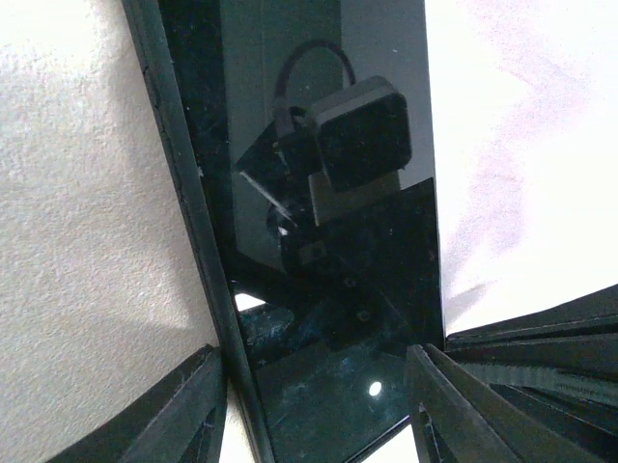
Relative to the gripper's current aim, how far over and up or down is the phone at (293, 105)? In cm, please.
Left: 0.5 cm, up: 6.1 cm.
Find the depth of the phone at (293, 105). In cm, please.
Approximately 8.7 cm.
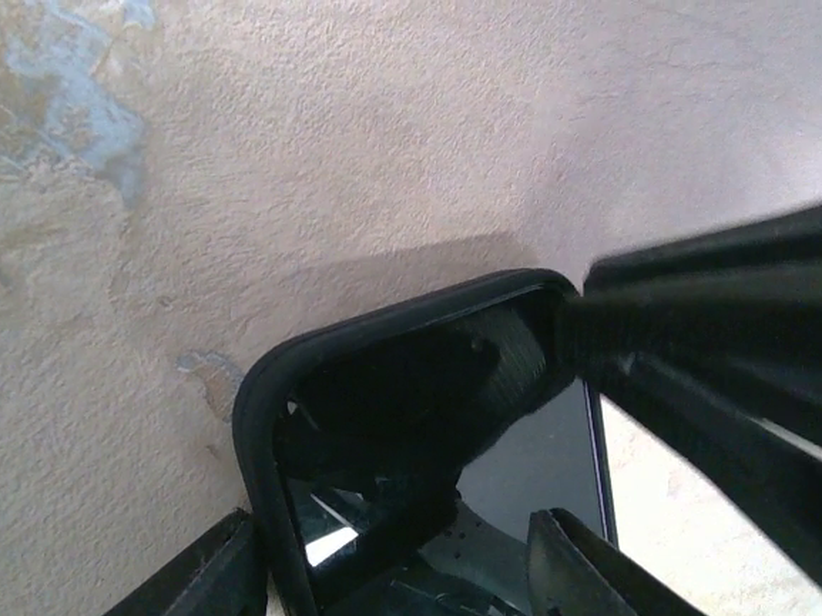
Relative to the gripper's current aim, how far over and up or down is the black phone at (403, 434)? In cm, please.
Right: 0.1 cm, up: 1.4 cm.
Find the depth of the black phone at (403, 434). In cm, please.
Approximately 9.9 cm.
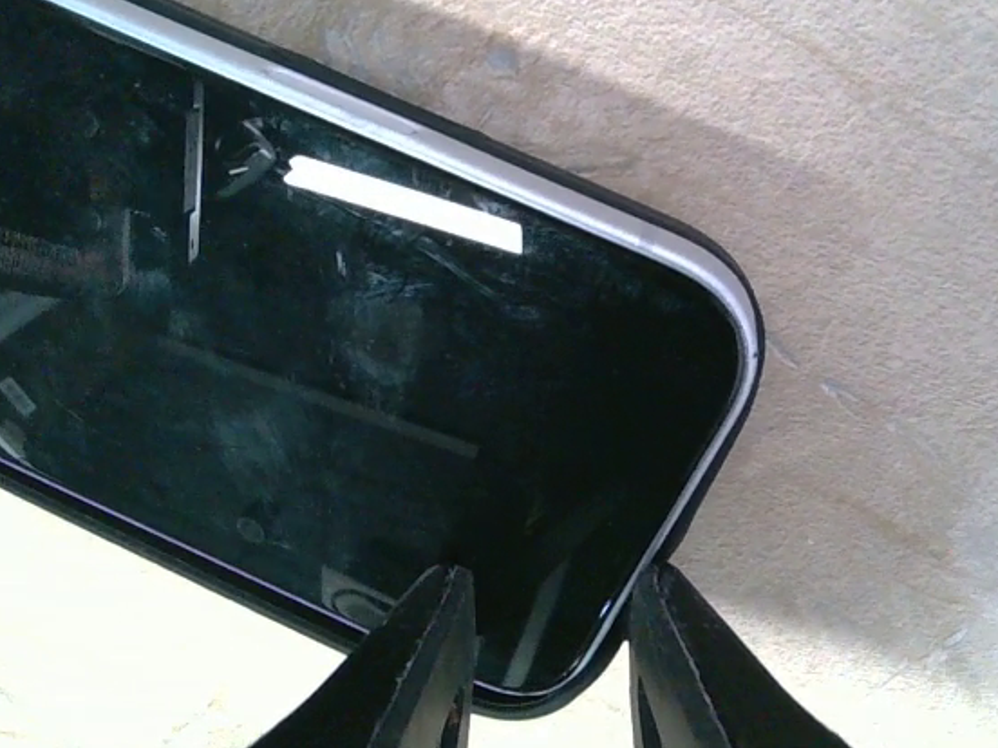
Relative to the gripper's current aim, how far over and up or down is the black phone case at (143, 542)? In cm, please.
Left: 6.1 cm, up: 0.1 cm.
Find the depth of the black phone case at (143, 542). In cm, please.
Approximately 10.5 cm.
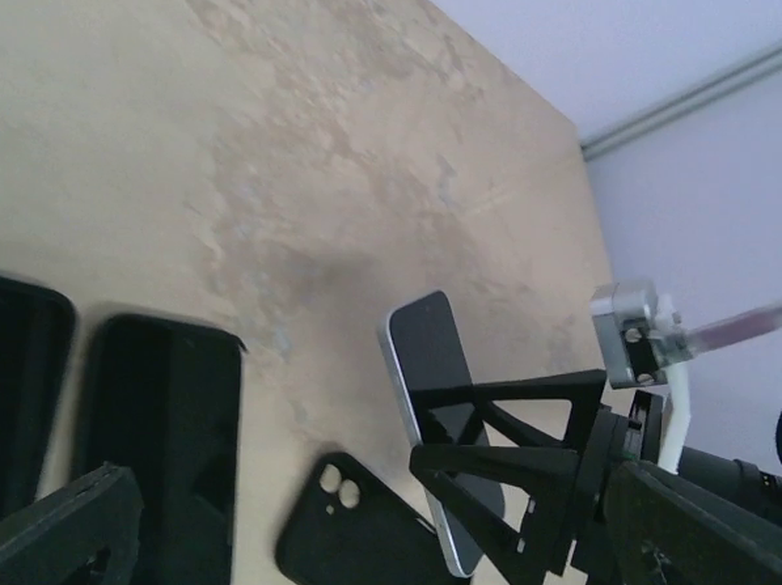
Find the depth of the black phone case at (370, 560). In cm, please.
Approximately 31.0 cm.
